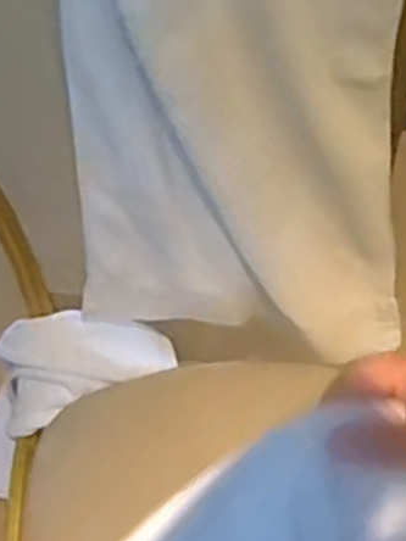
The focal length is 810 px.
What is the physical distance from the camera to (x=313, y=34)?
61.9 cm

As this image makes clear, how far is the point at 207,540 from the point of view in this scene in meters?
0.388

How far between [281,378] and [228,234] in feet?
0.836

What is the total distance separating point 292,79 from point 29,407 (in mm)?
452

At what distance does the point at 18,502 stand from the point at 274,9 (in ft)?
1.789

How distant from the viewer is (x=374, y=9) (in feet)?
1.961

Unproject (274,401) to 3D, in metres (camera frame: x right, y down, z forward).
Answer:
(0.085, 0.151, 0.947)

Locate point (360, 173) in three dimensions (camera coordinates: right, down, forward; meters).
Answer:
(0.141, -0.087, 0.714)

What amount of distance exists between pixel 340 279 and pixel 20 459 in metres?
0.382

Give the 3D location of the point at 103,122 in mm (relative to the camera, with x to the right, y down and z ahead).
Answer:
(-80, -121, 668)

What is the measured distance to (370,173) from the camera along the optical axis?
28.12 inches

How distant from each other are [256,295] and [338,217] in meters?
0.131

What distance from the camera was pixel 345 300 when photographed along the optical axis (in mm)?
840

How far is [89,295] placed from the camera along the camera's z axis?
0.843 metres

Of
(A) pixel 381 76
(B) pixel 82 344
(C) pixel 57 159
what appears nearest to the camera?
(A) pixel 381 76

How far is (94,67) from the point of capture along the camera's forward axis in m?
0.623

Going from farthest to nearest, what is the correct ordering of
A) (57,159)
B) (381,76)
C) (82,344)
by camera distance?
(82,344)
(57,159)
(381,76)

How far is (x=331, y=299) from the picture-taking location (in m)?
0.831

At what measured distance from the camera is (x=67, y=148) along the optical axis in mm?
697

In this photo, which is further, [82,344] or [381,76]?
[82,344]

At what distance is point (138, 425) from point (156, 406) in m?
0.029
